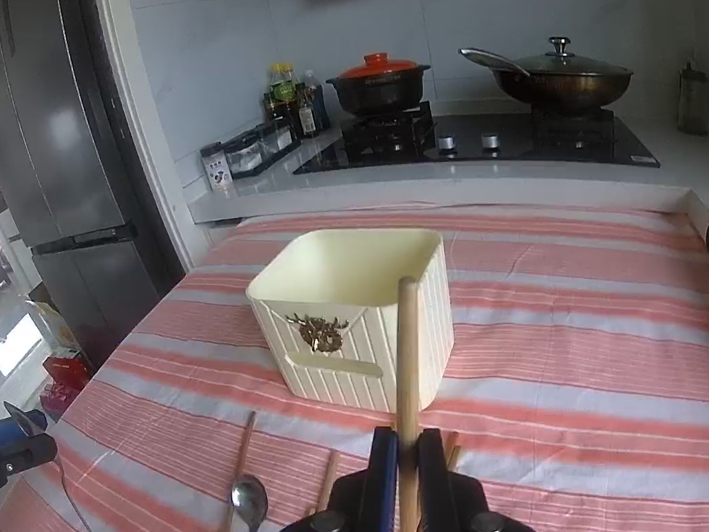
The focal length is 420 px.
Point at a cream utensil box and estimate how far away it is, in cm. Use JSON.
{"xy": [329, 314], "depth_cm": 33.1}
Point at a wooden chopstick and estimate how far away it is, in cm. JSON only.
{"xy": [245, 439], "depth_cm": 38.7}
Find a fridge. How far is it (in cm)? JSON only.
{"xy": [69, 180], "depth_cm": 84.9}
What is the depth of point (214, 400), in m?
0.438
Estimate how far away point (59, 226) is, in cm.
98.7
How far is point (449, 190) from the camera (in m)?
0.704
